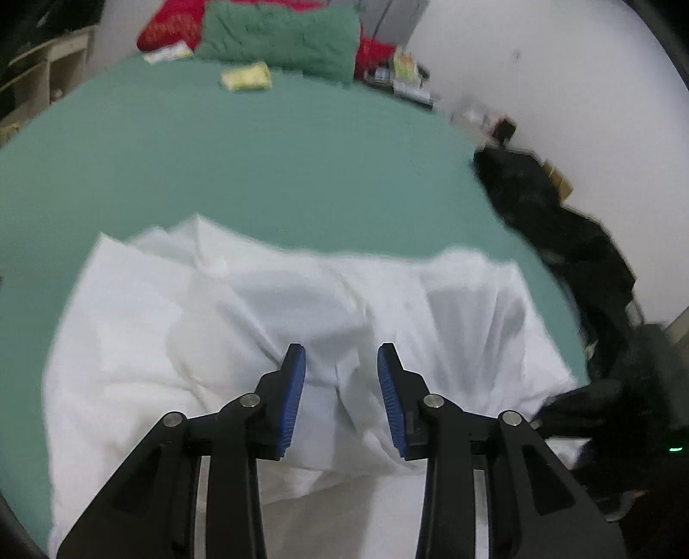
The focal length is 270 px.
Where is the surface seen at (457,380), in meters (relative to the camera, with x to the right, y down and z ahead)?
(0.086, 0.074, 0.174)

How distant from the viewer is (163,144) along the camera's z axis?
0.248 meters

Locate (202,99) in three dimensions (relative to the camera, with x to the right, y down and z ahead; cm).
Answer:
(-26.2, -34.1, 36.0)

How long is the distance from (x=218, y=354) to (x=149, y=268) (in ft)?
0.270

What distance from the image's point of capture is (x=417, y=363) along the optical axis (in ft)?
0.550

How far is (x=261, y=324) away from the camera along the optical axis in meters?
0.143

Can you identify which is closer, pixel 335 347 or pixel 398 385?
pixel 398 385

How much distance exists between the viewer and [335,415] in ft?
0.452

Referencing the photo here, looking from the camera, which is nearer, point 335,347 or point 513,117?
point 335,347

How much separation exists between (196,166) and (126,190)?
0.279ft

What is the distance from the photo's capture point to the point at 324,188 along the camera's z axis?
0.292 m

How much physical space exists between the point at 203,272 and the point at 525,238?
55.6cm

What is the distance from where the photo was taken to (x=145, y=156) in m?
0.225

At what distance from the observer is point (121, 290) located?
0.421ft

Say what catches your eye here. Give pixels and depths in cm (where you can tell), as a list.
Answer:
- bed (258,163): 28.2 cm
- white wall (560,64)

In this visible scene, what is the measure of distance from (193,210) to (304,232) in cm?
10.6

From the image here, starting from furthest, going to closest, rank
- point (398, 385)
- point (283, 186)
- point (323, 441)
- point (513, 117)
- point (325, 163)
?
point (513, 117) > point (325, 163) > point (283, 186) > point (323, 441) > point (398, 385)

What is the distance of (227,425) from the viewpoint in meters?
0.064
